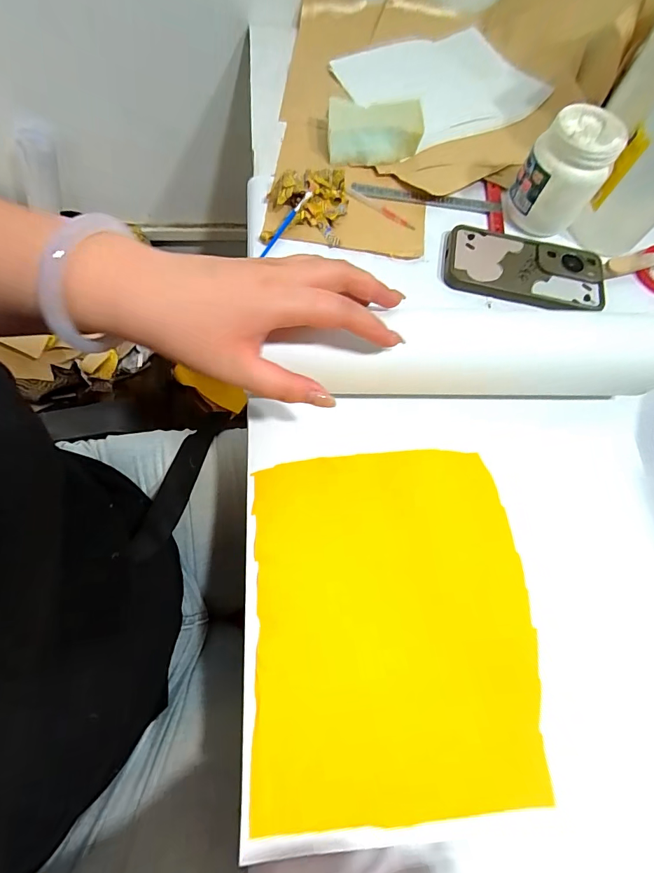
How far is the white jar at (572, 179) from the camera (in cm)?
40.5
